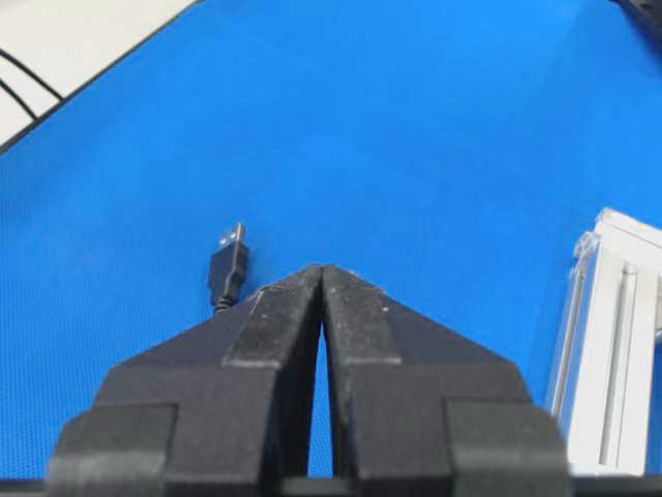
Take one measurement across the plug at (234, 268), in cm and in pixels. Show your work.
True size ~ 1.7 cm
Endpoints: (210, 265), (248, 270)
Size in the image = sqrt((248 - 210)**2 + (270 - 265)**2) = 38 px
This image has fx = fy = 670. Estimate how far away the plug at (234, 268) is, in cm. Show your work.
Depth = focal length * true size / size in the image = 670 * 1.7 / 38 = 30.0 cm
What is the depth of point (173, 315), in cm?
26.9
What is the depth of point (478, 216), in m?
0.341
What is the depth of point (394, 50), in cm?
42.8
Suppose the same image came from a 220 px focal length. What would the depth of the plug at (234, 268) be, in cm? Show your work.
Depth = focal length * true size / size in the image = 220 * 1.7 / 38 = 9.8 cm
